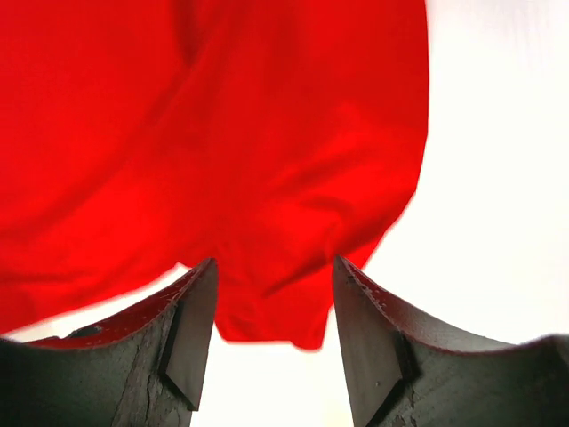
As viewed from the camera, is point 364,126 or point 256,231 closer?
point 364,126

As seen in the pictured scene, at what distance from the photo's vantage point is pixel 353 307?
0.350 ft

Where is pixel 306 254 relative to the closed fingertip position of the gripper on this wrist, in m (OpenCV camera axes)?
(0.021, 0.010, 0.125)

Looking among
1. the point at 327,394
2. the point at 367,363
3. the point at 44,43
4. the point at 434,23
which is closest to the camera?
the point at 367,363

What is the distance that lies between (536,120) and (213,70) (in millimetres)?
208

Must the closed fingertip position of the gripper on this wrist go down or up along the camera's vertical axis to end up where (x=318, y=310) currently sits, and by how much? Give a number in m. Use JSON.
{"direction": "down", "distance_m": 0.060}

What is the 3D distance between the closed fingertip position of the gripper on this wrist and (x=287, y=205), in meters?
0.115

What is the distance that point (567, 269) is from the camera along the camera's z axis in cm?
24.9

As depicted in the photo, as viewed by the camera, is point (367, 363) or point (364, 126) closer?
point (367, 363)

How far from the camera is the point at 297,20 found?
0.694 ft

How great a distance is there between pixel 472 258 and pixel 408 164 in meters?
0.091

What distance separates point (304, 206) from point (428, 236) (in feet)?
0.310

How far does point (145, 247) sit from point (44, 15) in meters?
0.180

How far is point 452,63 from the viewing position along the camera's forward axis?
209 millimetres

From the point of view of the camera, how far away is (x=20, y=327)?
0.362 metres

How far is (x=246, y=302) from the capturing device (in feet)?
0.997

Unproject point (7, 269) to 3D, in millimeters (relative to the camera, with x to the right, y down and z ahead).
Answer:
(-266, 51, 330)

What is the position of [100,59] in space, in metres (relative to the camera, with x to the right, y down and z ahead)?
(-0.129, -0.110, 0.240)

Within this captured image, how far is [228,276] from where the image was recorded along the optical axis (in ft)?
0.967

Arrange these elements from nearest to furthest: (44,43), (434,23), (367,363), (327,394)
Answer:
(367,363) → (434,23) → (44,43) → (327,394)

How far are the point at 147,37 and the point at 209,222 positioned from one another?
13.7 cm

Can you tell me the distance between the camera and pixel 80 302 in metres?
0.332

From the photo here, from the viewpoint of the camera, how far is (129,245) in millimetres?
298

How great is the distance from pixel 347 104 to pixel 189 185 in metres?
0.130

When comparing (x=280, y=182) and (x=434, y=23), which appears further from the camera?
(x=280, y=182)

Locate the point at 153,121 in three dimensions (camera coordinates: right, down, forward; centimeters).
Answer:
(-9.5, -6.9, 25.2)

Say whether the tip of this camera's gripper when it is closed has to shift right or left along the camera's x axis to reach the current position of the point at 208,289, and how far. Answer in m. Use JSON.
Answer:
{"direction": "left", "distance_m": 0.024}
